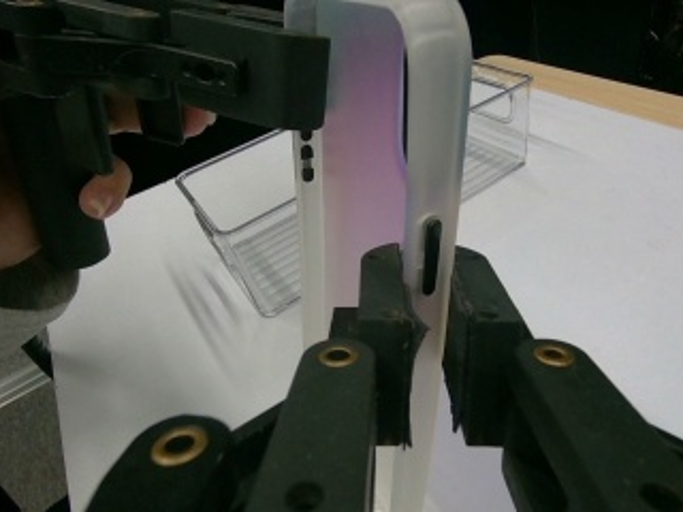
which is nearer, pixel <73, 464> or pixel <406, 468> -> Pixel <406, 468>.
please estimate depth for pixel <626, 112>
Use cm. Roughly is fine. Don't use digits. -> Forty-three centimetres.
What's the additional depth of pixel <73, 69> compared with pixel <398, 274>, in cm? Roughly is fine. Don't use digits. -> Five centimetres.
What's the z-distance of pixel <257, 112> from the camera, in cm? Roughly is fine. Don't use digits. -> Fourteen centimetres.
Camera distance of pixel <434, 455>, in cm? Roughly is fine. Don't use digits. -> Twenty-two centimetres.
